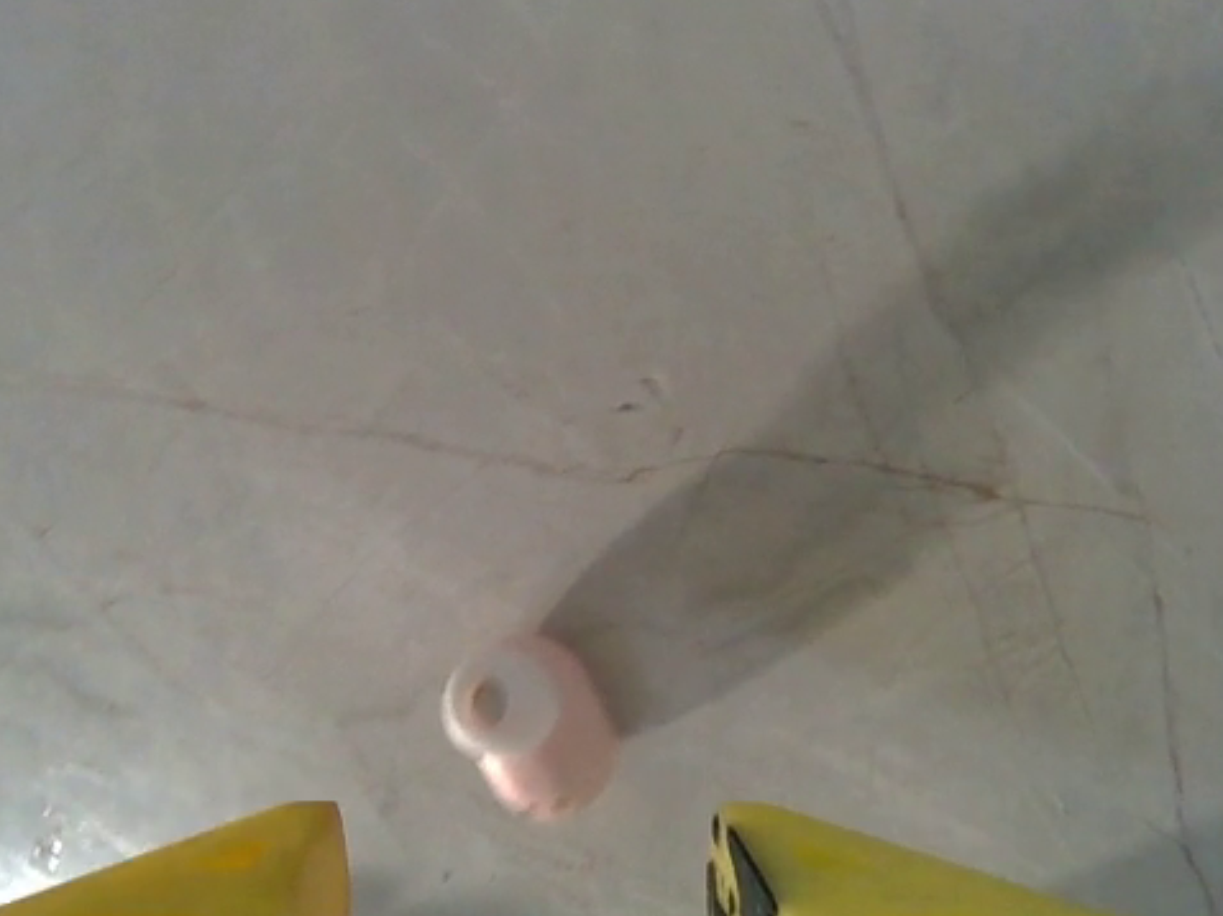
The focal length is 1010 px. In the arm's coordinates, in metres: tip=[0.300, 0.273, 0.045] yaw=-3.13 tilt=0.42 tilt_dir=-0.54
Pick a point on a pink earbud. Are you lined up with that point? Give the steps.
Pink earbud: pixel (528, 730)
Going straight down, the gripper lands at: (614, 710)
Error right in the image ≈ -0.009 m
Error up in the image ≈ -0.003 m
Image right, in the arm's axes = (cos(yaw), sin(yaw)) = (cos(-3.13), sin(-3.13)) = (-1.000, -0.012)
Image up, in the arm's axes = (-sin(yaw), cos(yaw)) = (0.012, -1.000)
Move = error right × image right + error up × image up = -0.009 × (-1.000, -0.012) + (-0.003) × (0.012, -1.000) = (0.009, 0.003) m
Goal = tip + move = (0.300, 0.273) + (0.009, 0.003) = (0.309, 0.276) m
Distance to move = √(0.009² + 0.003²) = 0.009 m
Lined up (within 0.02 m)? 0.009 < 0.02, so yes
